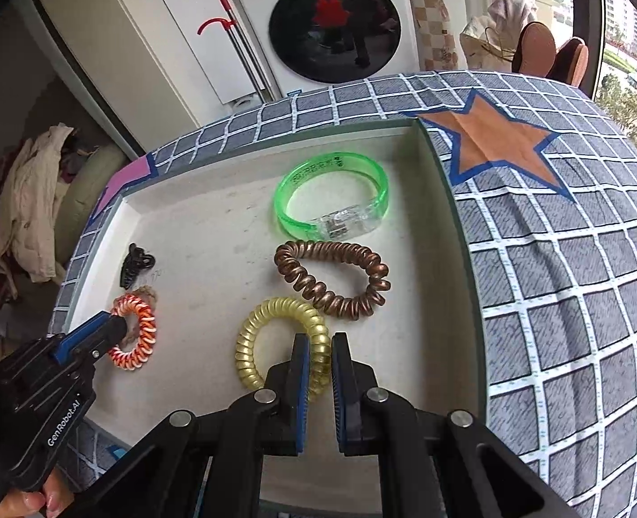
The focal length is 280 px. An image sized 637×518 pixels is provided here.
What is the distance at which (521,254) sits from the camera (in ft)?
0.42

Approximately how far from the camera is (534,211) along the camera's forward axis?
0.14m

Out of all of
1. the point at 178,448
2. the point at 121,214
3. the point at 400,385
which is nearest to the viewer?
the point at 178,448

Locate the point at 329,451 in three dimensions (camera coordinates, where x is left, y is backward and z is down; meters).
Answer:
(-0.005, -0.104, 0.088)

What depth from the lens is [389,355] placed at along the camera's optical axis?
0.398 ft

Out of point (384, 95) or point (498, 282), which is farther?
point (384, 95)

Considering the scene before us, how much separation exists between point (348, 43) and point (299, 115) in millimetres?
880

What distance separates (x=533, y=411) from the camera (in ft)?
0.28

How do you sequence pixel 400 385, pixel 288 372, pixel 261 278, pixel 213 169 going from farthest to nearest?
pixel 213 169 > pixel 261 278 > pixel 400 385 > pixel 288 372

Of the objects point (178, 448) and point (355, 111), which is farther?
point (355, 111)

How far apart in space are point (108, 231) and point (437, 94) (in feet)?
1.17

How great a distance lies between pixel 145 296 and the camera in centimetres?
17.6

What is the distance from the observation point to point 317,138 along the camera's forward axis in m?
0.18

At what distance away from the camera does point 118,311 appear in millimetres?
165

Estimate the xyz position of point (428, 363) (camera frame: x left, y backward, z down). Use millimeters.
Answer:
(-51, -113, 48)

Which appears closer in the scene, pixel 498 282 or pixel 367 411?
pixel 367 411

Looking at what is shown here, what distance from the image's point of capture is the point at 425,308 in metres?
0.13

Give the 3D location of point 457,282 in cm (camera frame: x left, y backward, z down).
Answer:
(-6.1, -11.0, 1.0)

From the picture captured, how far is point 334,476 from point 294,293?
9.9 centimetres

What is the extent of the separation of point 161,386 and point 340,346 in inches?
4.89

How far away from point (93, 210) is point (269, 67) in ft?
2.96

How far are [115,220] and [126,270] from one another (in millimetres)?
82

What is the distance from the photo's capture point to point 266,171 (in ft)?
0.67
